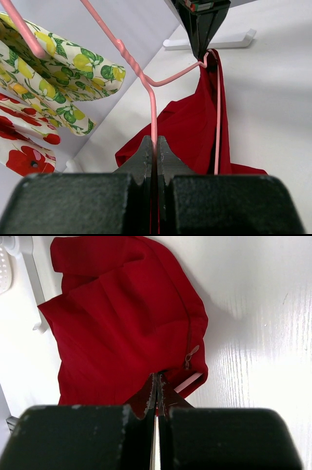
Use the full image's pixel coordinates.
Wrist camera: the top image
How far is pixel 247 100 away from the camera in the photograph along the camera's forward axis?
1.159ft

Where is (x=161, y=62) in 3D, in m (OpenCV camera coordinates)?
(0.026, -0.197, 0.706)

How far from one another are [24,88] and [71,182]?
393 millimetres

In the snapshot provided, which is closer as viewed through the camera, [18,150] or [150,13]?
[18,150]

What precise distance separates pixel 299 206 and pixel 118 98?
0.639 metres

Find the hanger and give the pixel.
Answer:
(152,112)

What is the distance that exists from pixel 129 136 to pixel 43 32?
1.147ft

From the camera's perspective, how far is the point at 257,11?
1.650ft

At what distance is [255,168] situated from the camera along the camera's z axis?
0.274m

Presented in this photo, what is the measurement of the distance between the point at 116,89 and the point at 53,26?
461 mm

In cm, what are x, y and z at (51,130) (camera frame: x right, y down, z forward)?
(-15.0, 2.3, 27.9)

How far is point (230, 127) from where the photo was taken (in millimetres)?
342

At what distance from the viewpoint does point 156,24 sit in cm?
77.3

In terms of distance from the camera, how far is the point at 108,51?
27.40 inches

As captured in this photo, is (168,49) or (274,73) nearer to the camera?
(274,73)

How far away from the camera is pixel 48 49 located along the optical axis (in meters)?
0.233

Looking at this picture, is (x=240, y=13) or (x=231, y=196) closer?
(x=231, y=196)

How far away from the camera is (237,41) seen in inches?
17.73
